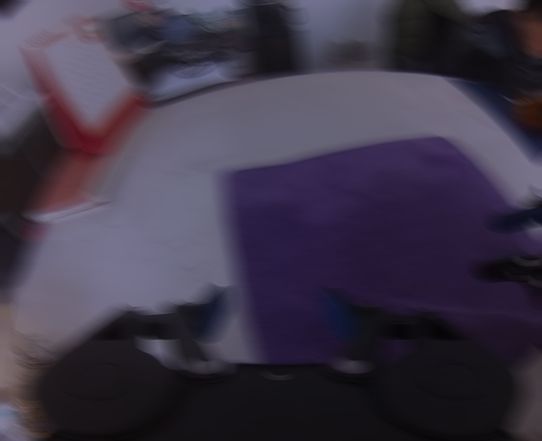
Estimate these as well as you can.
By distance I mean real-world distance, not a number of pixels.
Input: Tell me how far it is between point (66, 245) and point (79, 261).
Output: Roughly 59 mm
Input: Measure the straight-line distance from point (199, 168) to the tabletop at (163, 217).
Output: Roughly 87 mm
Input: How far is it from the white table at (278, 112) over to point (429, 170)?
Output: Roughly 250 mm
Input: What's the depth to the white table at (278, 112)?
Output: Roughly 382 mm
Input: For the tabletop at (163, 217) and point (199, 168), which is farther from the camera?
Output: Point (199, 168)
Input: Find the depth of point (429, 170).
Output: Roughly 266 mm
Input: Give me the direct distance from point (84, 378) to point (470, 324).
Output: Roughly 243 mm
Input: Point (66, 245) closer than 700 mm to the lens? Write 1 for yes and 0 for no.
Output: 1
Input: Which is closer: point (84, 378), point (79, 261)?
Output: Point (84, 378)
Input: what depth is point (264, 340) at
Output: Roughly 184 mm
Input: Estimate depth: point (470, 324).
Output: Roughly 152 mm
